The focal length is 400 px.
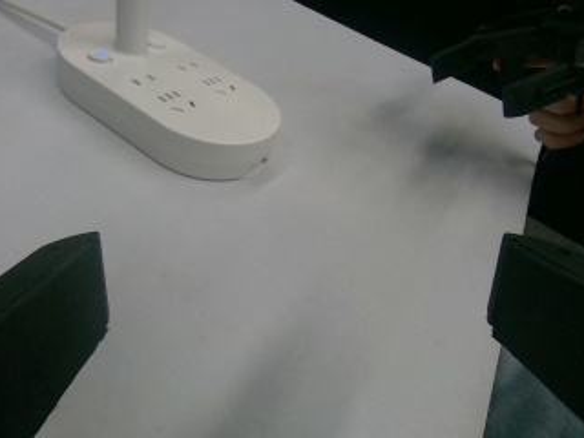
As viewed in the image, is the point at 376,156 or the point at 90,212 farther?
the point at 376,156

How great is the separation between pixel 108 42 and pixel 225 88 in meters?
0.094

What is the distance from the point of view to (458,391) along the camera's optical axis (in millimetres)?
204

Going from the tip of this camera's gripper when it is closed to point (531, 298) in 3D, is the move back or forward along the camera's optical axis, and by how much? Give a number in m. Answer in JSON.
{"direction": "back", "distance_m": 0.034}

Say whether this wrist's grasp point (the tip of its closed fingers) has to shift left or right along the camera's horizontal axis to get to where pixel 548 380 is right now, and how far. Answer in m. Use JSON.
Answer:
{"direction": "right", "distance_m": 0.047}

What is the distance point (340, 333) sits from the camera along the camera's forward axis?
0.205m

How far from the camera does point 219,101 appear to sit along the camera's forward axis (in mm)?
269

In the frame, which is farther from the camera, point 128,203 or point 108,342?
point 128,203

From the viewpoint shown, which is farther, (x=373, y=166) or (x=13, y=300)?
(x=373, y=166)

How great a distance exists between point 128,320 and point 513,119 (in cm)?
52.1

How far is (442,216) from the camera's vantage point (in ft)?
1.023

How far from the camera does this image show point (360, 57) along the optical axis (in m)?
0.509

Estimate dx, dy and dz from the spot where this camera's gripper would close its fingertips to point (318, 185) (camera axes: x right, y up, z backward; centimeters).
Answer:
(1.7, 3.1, -17.6)

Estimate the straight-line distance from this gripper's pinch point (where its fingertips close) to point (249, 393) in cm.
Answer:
9.0

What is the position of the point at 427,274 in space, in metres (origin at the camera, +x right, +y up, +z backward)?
(0.086, -0.035, -0.259)

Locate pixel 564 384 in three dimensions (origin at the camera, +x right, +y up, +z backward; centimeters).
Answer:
(4.9, -3.0, -7.4)

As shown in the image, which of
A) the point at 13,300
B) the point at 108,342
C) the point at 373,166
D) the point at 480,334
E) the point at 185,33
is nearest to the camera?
the point at 13,300

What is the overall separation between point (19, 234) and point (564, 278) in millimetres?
213

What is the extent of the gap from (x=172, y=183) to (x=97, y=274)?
0.172 metres

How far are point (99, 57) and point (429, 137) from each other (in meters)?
0.305

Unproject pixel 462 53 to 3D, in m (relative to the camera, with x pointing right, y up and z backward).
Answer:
(0.145, 0.141, -0.348)

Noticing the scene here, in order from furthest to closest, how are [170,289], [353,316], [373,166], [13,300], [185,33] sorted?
1. [185,33]
2. [373,166]
3. [353,316]
4. [170,289]
5. [13,300]

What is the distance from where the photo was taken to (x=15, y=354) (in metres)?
0.055

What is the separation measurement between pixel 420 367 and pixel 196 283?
0.401ft

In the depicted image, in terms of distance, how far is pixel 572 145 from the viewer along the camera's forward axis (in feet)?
1.174

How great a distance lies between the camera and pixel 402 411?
18.6 centimetres

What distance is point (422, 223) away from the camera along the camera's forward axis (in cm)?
29.7
